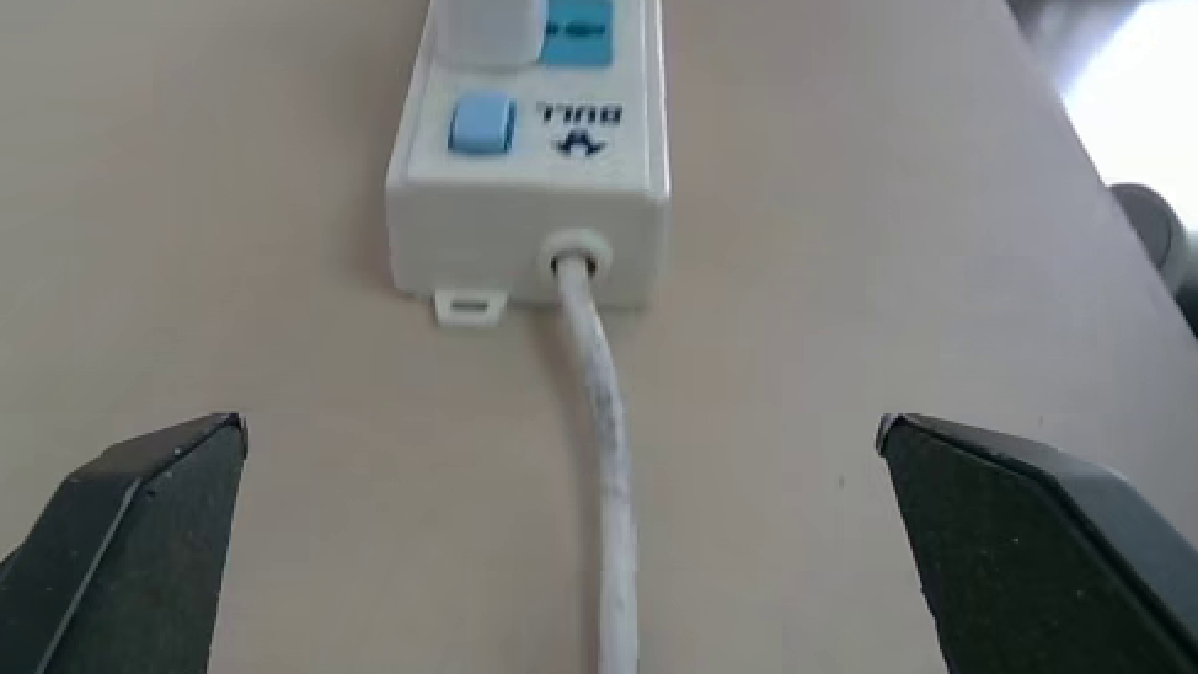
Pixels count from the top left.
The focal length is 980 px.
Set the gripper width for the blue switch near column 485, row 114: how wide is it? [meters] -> 0.013 meters
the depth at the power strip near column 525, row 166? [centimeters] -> The power strip near column 525, row 166 sits about 19.8 centimeters away.
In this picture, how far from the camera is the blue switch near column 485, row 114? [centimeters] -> Somewhere near 20.5 centimeters.
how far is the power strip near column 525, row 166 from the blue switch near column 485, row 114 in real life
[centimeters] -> Straight line: 1.6 centimeters.
